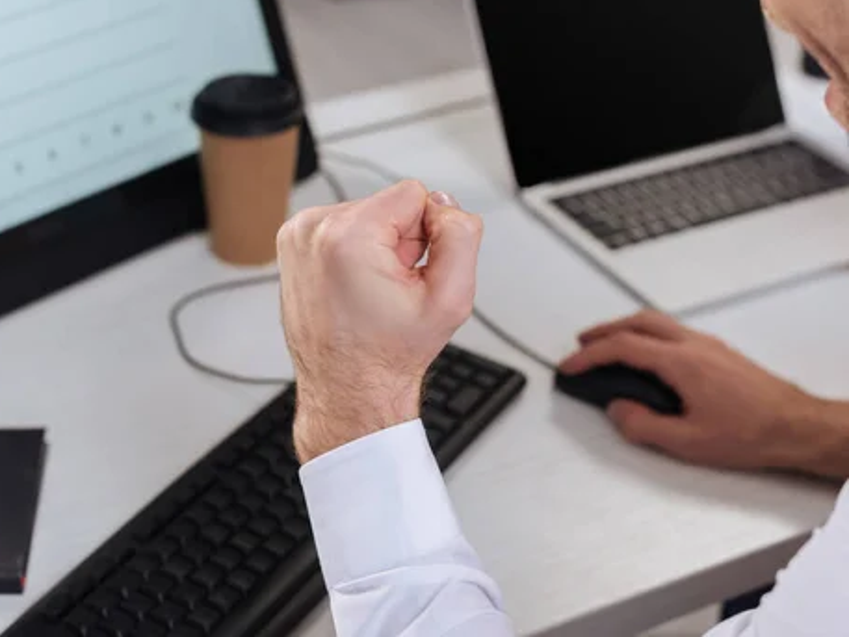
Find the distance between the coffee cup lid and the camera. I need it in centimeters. 134
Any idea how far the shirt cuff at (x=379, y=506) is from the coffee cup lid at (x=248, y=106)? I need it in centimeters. 40
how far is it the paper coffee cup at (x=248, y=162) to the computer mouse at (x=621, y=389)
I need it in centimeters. 35
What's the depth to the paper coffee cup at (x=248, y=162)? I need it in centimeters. 137
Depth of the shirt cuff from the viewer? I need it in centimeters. 106
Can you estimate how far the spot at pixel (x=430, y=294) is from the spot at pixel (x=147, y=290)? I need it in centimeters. 39
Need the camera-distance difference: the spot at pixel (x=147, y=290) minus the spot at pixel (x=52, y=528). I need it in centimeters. 24
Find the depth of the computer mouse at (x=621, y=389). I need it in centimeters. 124
